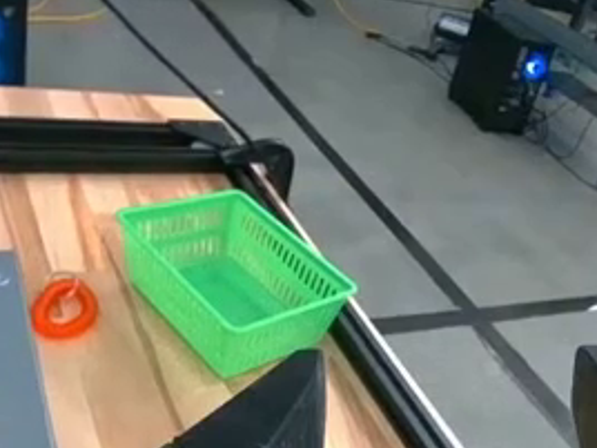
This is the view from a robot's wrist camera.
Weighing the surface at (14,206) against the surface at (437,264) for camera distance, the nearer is the surface at (14,206).
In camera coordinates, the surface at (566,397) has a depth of 1.88 meters.
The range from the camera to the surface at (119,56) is 3.33 meters.
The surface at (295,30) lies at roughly 4.31 meters from the camera.
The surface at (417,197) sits 2.76 meters from the camera.
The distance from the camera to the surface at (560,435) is 1.75 meters.
